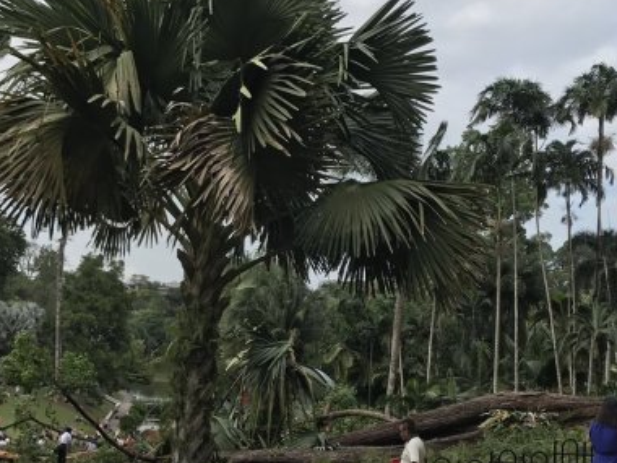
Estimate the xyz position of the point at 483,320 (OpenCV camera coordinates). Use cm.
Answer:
(926, 474, 4419)

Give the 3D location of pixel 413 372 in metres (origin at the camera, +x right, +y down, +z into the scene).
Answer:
(5.47, 7.37, 43.44)

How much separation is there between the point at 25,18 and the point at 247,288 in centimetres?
1569

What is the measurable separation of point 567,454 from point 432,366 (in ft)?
111

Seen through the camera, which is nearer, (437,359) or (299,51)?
(299,51)

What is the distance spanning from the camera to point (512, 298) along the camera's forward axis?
41164 millimetres

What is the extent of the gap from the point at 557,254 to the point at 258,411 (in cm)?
4052

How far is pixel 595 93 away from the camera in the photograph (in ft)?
117

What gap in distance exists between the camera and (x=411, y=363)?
148ft

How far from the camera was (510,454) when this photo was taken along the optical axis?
1099cm

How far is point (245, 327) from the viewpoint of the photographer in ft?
45.9

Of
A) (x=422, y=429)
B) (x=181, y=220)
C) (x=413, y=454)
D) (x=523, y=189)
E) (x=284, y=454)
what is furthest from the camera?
(x=523, y=189)

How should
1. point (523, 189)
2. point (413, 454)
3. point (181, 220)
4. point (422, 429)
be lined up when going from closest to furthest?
point (413, 454)
point (181, 220)
point (422, 429)
point (523, 189)

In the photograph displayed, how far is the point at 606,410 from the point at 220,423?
22.7 ft

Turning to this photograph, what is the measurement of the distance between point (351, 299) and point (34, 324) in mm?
36528

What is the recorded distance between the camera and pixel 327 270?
9.29 metres

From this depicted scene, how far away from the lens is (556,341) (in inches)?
1510

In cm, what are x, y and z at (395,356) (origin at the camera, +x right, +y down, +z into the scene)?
(280, 403, 2684)

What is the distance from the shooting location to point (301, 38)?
30.9ft

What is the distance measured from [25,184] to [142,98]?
1.63 meters

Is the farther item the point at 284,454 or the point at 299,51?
the point at 284,454

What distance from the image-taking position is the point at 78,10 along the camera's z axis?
917cm

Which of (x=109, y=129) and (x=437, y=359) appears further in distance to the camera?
(x=437, y=359)
